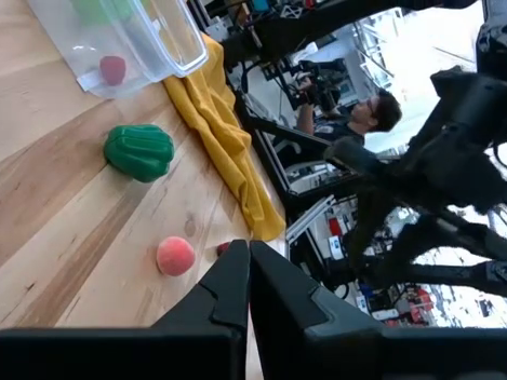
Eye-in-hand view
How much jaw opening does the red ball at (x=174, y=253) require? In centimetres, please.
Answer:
3.2 centimetres.
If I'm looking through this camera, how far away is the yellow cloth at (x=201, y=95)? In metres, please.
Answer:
0.502 metres.
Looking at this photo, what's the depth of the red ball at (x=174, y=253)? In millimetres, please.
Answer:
301 millimetres.
